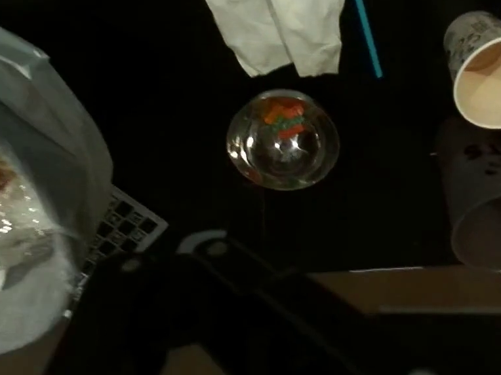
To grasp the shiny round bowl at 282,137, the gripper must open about 119 mm.
